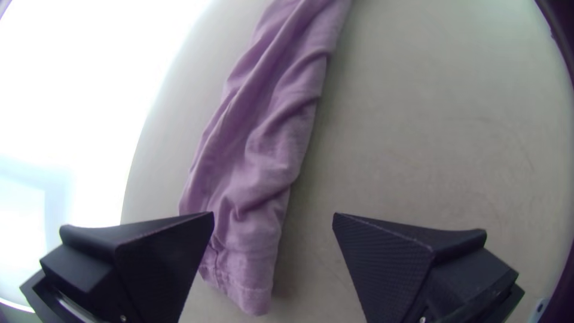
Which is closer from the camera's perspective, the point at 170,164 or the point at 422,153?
the point at 422,153

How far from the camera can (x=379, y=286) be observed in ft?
0.201

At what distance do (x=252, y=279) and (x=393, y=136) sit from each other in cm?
13.6

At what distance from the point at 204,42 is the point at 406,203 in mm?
387

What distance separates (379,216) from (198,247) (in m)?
0.108

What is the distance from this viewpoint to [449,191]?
3.67 inches

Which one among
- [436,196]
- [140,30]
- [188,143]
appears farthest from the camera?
[140,30]

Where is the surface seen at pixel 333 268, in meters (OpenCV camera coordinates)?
(0.042, 0.071, 0.125)

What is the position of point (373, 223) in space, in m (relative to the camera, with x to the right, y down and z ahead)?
(0.039, 0.022, 0.071)

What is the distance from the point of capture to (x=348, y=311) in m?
0.109

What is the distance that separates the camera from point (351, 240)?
0.086 meters

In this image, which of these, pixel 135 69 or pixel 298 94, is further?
pixel 135 69

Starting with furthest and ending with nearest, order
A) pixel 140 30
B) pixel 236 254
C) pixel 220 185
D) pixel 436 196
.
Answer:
pixel 140 30
pixel 220 185
pixel 236 254
pixel 436 196

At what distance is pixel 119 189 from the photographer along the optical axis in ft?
1.563

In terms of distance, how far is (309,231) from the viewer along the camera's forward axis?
0.141 m

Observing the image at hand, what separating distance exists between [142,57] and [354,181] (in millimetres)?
596

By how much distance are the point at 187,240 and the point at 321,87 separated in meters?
0.150

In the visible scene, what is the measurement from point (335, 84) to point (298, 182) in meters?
0.085

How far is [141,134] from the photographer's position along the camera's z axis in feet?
1.246

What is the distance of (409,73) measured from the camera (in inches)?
4.75

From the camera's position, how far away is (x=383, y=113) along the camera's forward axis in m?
0.128

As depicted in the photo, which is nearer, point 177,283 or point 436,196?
point 177,283

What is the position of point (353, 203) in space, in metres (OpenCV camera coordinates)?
(0.054, 0.025, 0.129)
